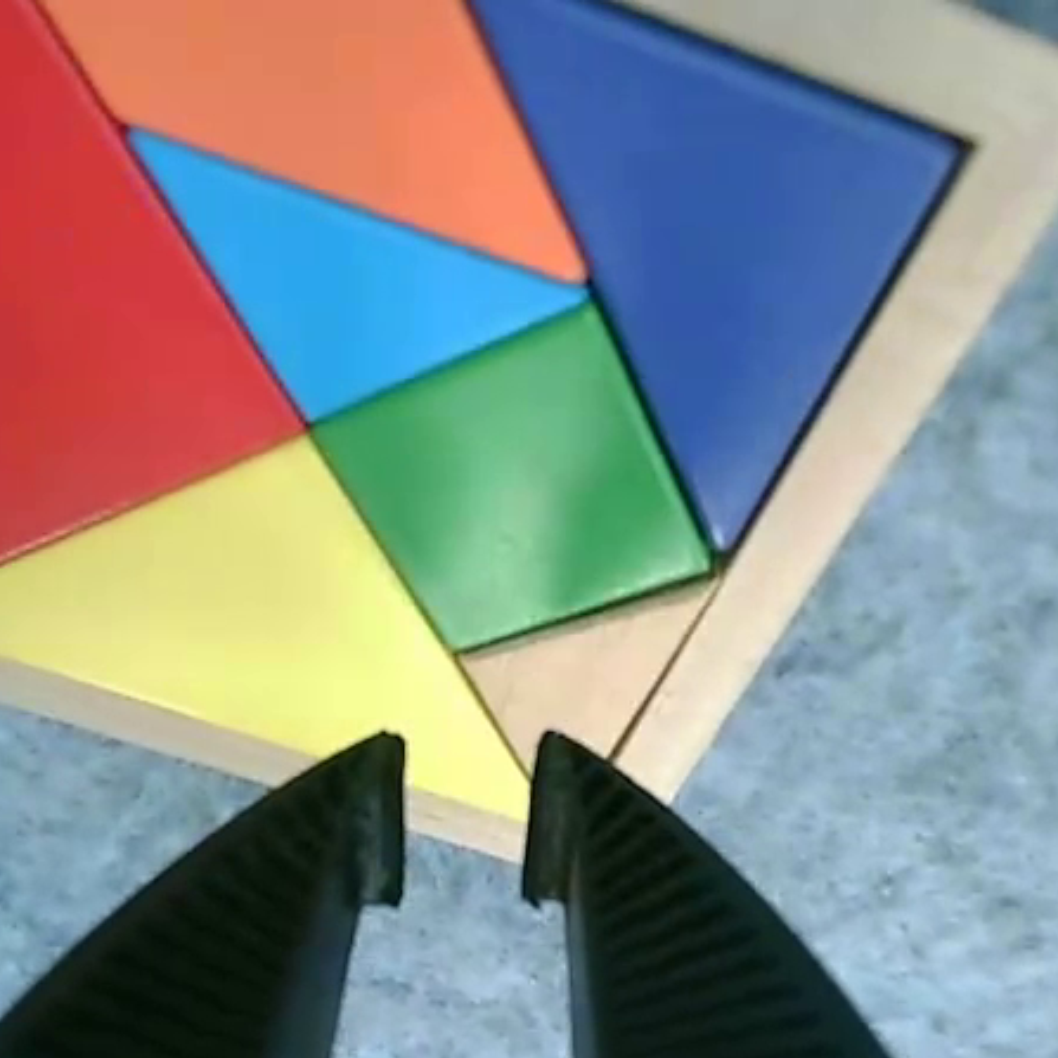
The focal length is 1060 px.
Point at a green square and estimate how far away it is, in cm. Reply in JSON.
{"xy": [512, 486], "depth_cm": 12.3}
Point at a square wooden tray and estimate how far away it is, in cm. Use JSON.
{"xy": [876, 391], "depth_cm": 11.3}
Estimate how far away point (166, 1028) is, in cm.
8.2
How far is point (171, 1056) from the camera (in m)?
0.079
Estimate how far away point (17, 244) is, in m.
0.113
